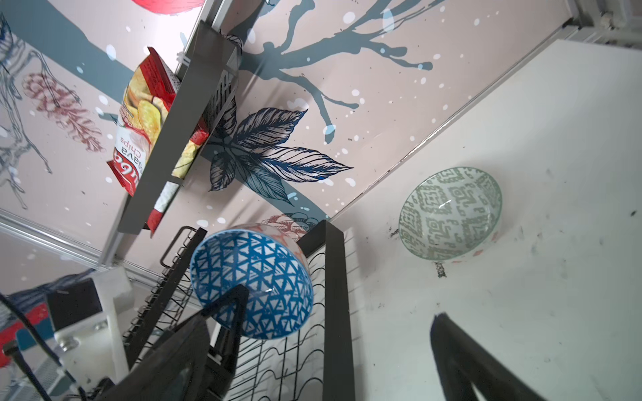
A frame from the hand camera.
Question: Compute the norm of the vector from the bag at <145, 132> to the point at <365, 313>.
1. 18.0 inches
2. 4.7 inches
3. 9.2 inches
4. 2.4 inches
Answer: 1. 18.0 inches

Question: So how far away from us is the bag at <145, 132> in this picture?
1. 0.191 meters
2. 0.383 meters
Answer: 2. 0.383 meters

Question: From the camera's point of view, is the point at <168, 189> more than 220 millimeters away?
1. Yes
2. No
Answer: 1. Yes

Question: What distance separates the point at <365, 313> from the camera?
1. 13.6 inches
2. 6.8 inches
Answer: 1. 13.6 inches

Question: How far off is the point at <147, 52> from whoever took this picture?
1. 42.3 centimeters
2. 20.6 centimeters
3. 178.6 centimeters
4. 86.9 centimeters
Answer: 1. 42.3 centimeters

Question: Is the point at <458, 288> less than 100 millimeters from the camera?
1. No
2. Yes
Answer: 1. No

